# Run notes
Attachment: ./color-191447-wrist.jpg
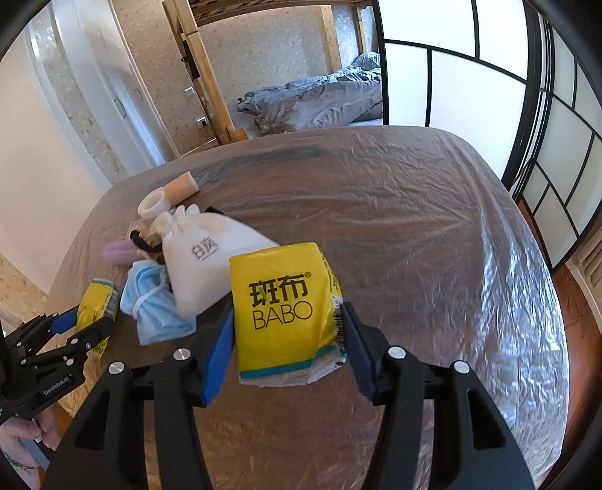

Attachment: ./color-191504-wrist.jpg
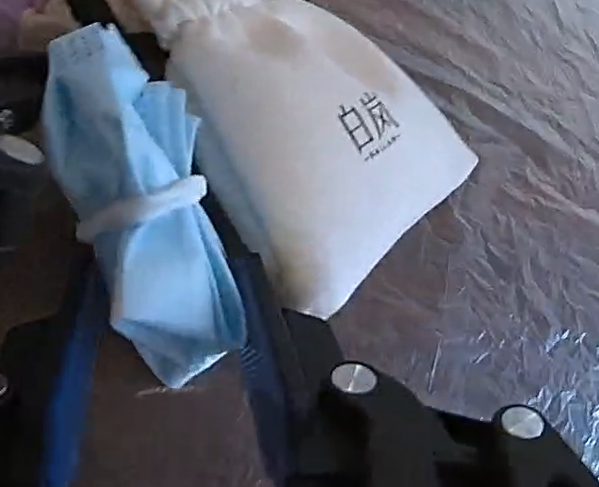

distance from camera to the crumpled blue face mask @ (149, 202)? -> approximately 9.9 centimeters
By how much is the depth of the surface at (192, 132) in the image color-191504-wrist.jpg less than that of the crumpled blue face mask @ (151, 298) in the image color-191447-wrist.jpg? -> 2.7 centimeters
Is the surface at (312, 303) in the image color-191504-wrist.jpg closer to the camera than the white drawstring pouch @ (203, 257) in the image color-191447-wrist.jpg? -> yes
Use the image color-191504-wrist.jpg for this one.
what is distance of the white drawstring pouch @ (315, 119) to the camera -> approximately 12.9 centimeters
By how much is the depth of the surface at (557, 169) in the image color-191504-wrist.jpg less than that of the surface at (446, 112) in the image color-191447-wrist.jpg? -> 48.4 centimeters
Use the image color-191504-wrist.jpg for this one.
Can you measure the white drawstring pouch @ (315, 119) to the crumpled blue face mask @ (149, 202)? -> approximately 4.8 centimeters
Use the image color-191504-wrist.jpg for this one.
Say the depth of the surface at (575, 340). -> approximately 17.3 centimeters
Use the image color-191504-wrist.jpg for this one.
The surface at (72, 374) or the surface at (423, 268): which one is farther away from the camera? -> the surface at (423, 268)
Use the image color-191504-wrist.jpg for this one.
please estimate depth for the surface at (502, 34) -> approximately 24.2 centimeters
